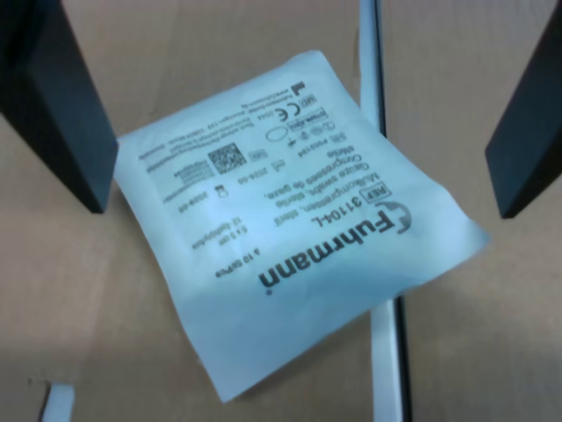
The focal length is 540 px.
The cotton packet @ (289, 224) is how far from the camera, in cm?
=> 13.5
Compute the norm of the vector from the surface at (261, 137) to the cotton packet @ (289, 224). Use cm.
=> 3.0
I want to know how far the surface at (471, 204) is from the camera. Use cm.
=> 17.0
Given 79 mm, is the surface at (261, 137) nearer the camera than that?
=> no
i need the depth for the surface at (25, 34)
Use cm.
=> 8.3
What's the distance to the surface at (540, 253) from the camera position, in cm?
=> 16.1
